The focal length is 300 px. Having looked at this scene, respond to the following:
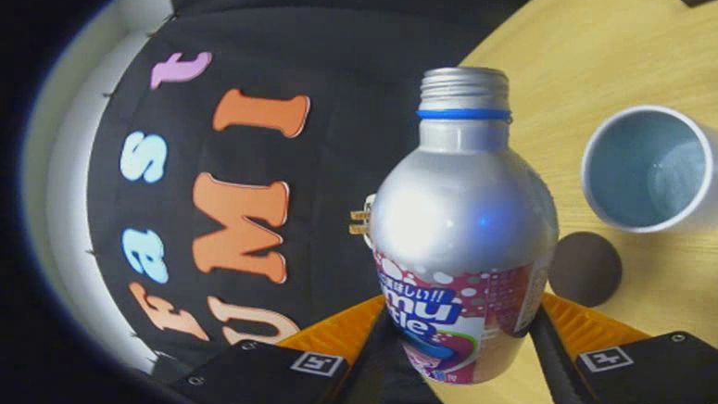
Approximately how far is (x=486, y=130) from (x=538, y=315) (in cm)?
9.1

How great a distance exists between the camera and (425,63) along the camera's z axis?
69.0 cm

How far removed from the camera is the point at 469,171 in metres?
0.082

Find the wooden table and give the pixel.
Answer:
(638, 31)

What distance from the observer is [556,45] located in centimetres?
22.1

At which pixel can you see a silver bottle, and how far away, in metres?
[461, 217], 0.078 metres

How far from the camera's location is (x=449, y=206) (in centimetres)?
8.0

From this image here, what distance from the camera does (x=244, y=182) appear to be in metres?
0.712

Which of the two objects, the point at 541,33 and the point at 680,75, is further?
the point at 541,33

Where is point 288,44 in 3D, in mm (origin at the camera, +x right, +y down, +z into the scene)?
(-213, -447, 676)

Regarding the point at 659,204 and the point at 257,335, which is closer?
the point at 659,204

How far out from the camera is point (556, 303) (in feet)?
0.341

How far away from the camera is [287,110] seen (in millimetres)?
700

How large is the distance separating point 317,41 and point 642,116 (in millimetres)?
769

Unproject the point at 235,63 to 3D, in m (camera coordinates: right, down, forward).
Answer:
(-0.355, -0.395, 0.679)

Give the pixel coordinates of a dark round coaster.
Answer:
[585,269]

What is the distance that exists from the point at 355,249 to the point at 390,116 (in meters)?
0.383

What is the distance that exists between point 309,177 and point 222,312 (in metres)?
0.493

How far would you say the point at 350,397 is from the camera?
7.4cm

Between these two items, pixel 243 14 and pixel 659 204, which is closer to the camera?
pixel 659 204

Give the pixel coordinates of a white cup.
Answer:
(661, 170)
